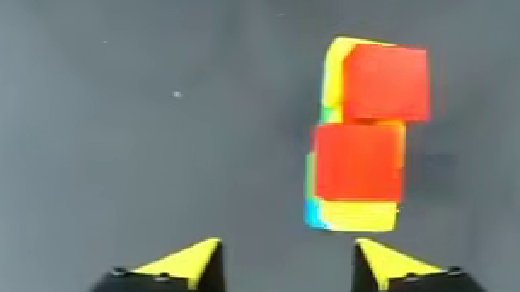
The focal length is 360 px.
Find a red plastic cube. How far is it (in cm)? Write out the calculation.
Position in the image: (386, 79)
Edges: (386, 46), (386, 118)
Size in pixels = 118 − 46 = 72 px
Physical size ≈ 2.8 cm
Distance = focal length × physical size / size in pixels = 360 × 2.8 / 72 = 14.0 cm
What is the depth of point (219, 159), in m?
0.238
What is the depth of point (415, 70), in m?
0.137
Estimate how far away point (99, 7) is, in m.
0.242
